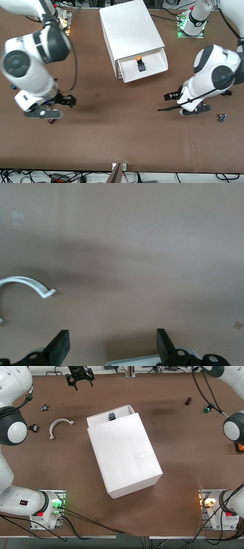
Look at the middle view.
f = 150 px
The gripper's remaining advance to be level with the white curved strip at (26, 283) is 0.201 metres.
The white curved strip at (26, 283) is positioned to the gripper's left.
